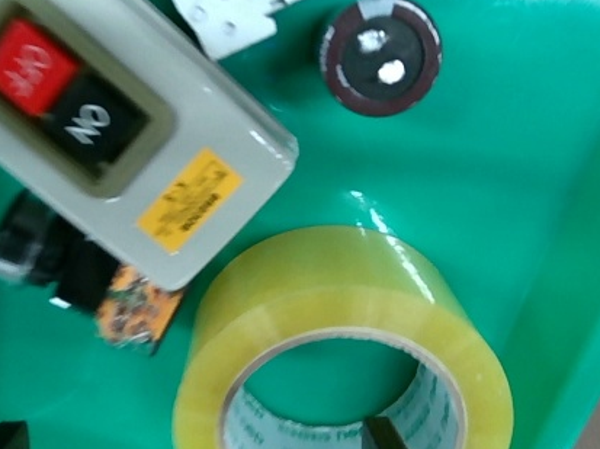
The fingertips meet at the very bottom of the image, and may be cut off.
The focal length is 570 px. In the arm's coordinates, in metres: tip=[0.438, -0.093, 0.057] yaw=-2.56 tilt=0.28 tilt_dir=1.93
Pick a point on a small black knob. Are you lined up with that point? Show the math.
Small black knob: at (381, 53)
Going straight down, the gripper lands at: (204, 392)
Gap right in the image: about 0.049 m
Gap up in the image: about 0.104 m
Image right, in the arm's axes = (cos(yaw), sin(yaw)) = (cos(-2.56), sin(-2.56)) = (-0.836, -0.549)
Image up, in the arm's axes = (-sin(yaw), cos(yaw)) = (0.549, -0.836)
Move = gap right * image right + gap up * image up = 0.049 * (-0.836, -0.549) + 0.104 * (0.549, -0.836) = (0.016, -0.114) m
Target = tip + move = (0.438, -0.093) + (0.016, -0.114) = (0.454, -0.207) m
Length of the move = sqrt(0.016^2 + (-0.114)^2) = 0.115 m
Lined up (within 0.02 m)? 0.115 >= 0.02, so no
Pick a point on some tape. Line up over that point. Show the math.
Tape: at (347, 371)
Going straight down, the gripper lands at: (204, 392)
Gap right in the image: about 0.053 m
Gap up in the image: about -0.024 m (measured in the arm's xy plane; from this camera angle, the point appears above the landing spot)
Image right, in the arm's axes = (cos(yaw), sin(yaw)) = (cos(-2.56), sin(-2.56)) = (-0.836, -0.549)
Image up, in the arm's axes = (-sin(yaw), cos(yaw)) = (0.549, -0.836)
Move = gap right * image right + gap up * image up = 0.053 * (-0.836, -0.549) + (-0.024) * (0.549, -0.836) = (-0.057, -0.009) m
Target = tip + move = (0.438, -0.093) + (-0.057, -0.009) = (0.381, -0.102) m
Length of the move = sqrt((-0.057)^2 + (-0.009)^2) = 0.058 m
Lined up to begin with (within 0.02 m)? 0.058 >= 0.02, so no
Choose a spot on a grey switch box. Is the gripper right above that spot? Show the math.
Grey switch box: at (99, 138)
Going straight down, the gripper lands at: (204, 392)
Gap right in the image: about -0.023 m
Gap up in the image: about 0.085 m
Image right, in the arm's axes = (cos(yaw), sin(yaw)) = (cos(-2.56), sin(-2.56)) = (-0.836, -0.549)
Image up, in the arm's axes = (-sin(yaw), cos(yaw)) = (0.549, -0.836)
Move = gap right * image right + gap up * image up = -0.023 * (-0.836, -0.549) + 0.085 * (0.549, -0.836) = (0.066, -0.058) m
Target = tip + move = (0.438, -0.093) + (0.066, -0.058) = (0.504, -0.151) m
Length of the move = sqrt(0.066^2 + (-0.058)^2) = 0.088 m
Lined up (within 0.02 m)? 0.088 >= 0.02, so no
